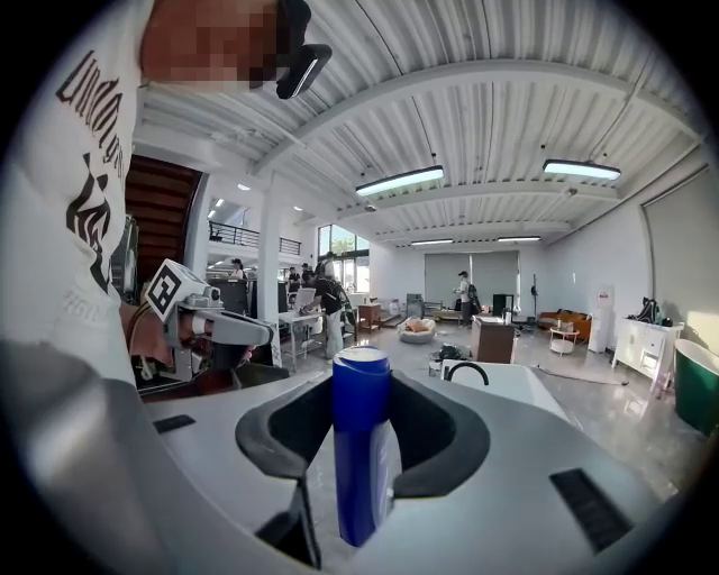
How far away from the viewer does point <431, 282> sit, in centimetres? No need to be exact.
528 cm
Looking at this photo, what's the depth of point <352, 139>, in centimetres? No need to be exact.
164 cm
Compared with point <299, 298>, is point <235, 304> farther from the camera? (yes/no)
no
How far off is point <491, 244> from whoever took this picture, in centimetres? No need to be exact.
443 cm
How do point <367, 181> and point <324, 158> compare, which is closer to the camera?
point <324, 158>
